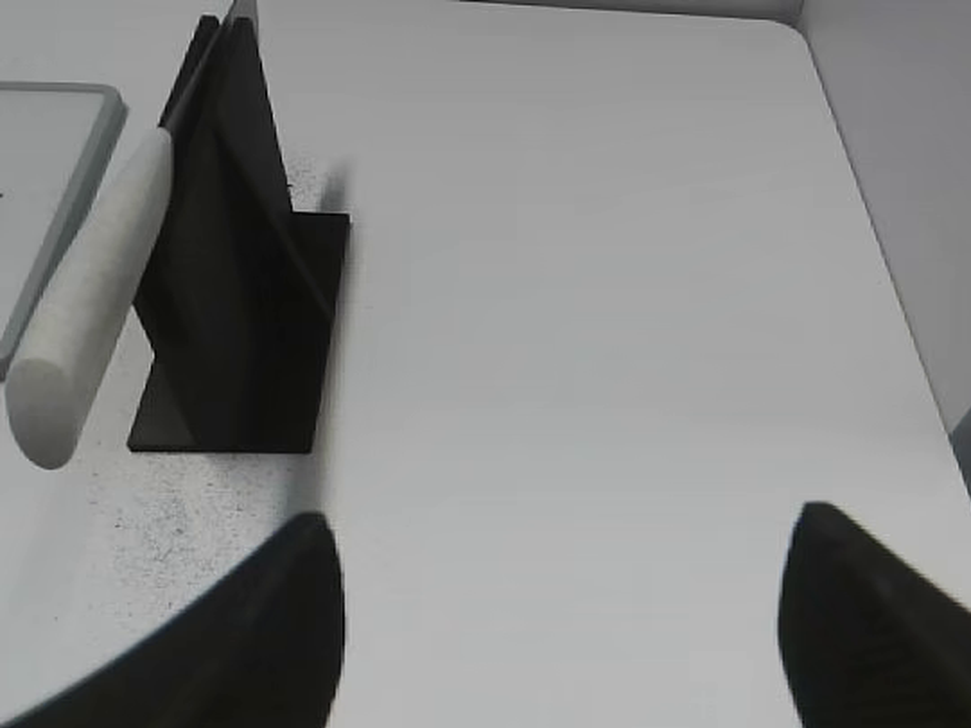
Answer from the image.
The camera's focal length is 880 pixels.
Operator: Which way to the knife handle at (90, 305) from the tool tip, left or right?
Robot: left
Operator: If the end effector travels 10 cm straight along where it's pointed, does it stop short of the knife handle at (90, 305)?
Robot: yes
